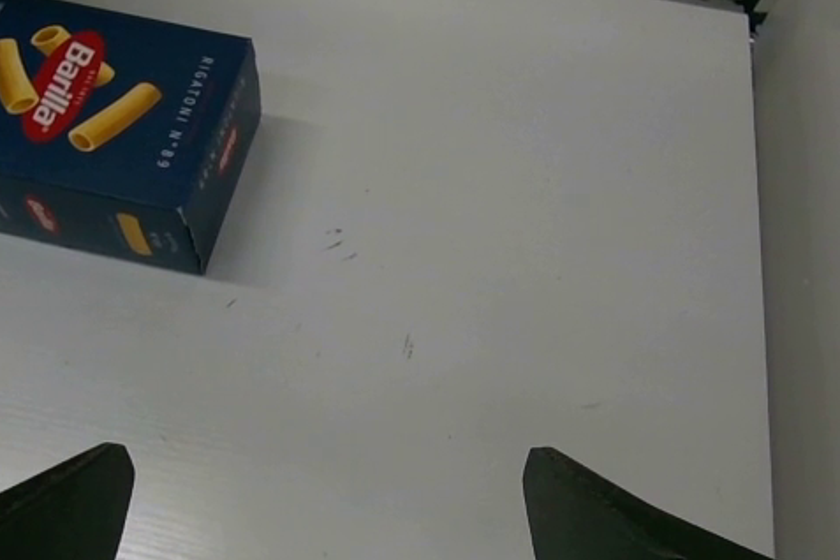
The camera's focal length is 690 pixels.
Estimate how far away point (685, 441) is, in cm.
42.3
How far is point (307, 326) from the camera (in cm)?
44.2
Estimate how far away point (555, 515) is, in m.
0.127
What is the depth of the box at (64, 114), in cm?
43.9
